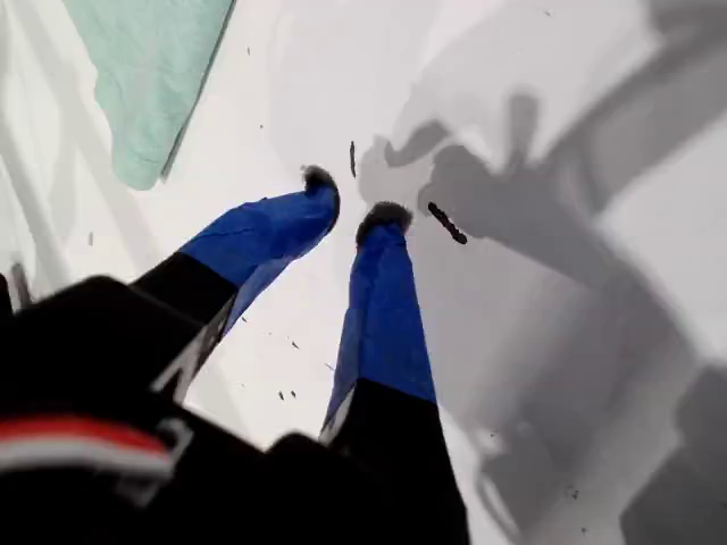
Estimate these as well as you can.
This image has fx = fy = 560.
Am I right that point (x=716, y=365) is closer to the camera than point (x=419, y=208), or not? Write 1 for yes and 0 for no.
1
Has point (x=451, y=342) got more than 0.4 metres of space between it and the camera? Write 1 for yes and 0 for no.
0
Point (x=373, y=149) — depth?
0.170 metres
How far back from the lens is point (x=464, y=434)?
0.174 metres
